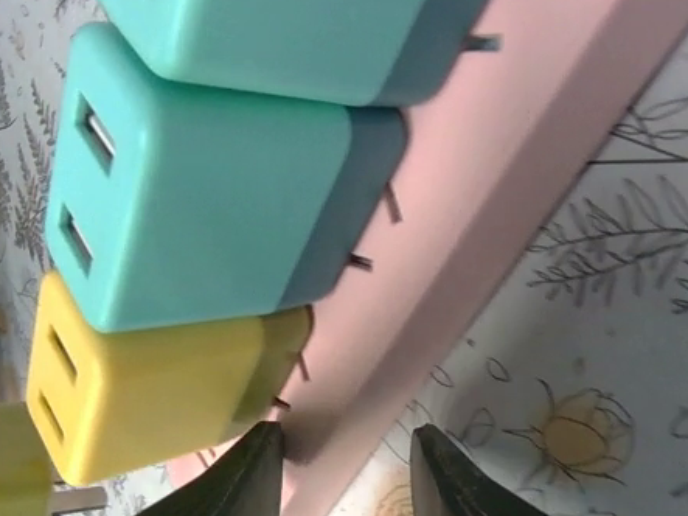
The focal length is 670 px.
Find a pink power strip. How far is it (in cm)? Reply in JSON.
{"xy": [510, 131], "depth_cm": 9.6}
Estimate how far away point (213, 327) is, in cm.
11.6
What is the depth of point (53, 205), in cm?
10.4
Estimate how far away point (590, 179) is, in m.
0.12
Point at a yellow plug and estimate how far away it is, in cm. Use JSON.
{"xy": [143, 395], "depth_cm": 11.5}
